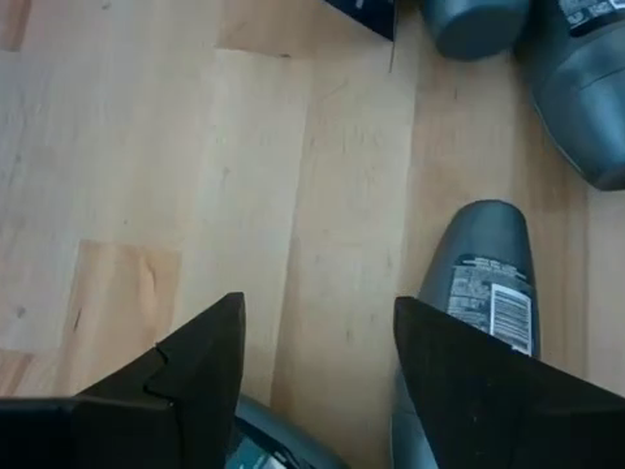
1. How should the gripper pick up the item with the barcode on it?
Grip it gently across its narrow sides
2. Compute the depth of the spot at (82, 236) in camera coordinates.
Depth: 17 cm.
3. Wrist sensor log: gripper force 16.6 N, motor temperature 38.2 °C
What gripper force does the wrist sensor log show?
The gripper force is 16.6 N.
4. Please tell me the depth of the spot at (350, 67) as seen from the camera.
It's roughly 19 cm from the lens.
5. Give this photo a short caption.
Dark grey bottles scattered on a wooden table
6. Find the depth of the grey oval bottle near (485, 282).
15 cm, roughly.
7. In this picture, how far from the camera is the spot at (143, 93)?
Approximately 18 cm.
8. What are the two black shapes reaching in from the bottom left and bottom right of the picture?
The gripper's fingers
